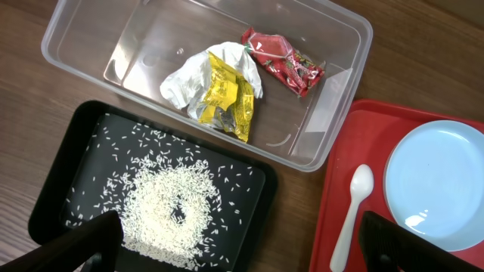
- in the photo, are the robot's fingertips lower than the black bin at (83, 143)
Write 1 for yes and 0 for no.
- 1.
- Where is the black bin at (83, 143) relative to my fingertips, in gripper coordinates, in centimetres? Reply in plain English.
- The fingertips will meet the black bin at (83, 143) after a gripper-frame move of 21.3 centimetres to the left, 8.1 centimetres down and 21.7 centimetres forward.
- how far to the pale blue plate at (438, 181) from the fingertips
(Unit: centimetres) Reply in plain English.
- That's about 39.9 centimetres.
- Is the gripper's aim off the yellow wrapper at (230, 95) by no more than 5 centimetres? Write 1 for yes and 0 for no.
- 1
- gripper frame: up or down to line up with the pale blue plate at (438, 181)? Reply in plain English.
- For pointing at the pale blue plate at (438, 181), the required vertical shift in the gripper's own frame is down.
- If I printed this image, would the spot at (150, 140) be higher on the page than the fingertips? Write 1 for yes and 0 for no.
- 1.
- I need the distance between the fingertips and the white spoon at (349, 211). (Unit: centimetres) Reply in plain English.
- Looks like 30.8 centimetres.
